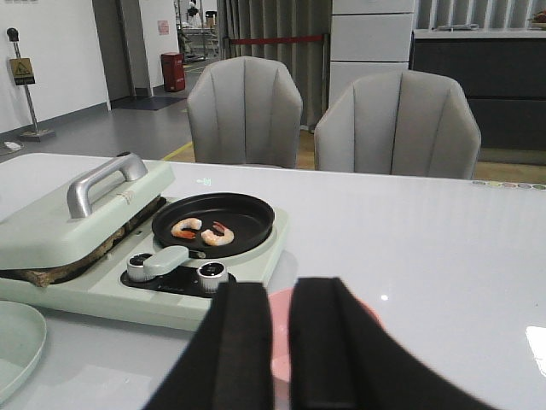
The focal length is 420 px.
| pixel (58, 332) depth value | 48.4 centimetres |
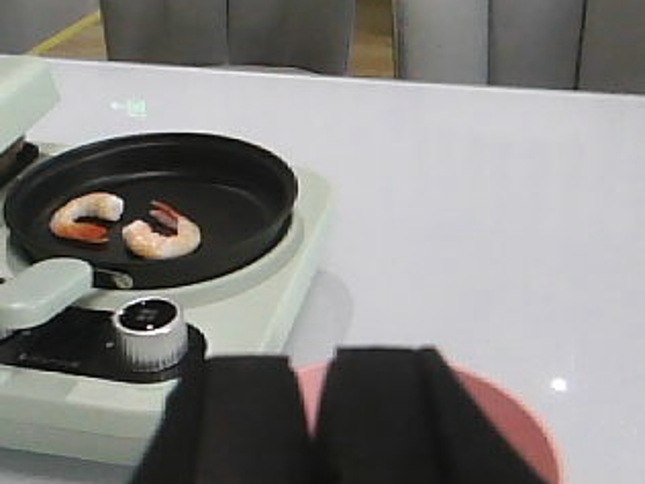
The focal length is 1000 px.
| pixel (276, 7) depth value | 184.3 centimetres |
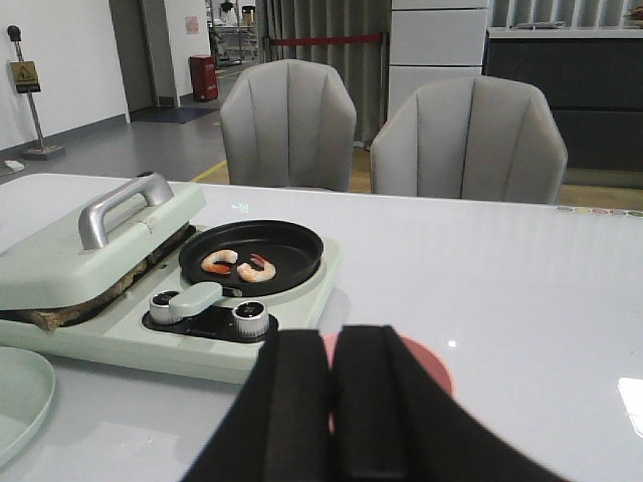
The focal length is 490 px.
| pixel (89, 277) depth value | 45.2 centimetres |
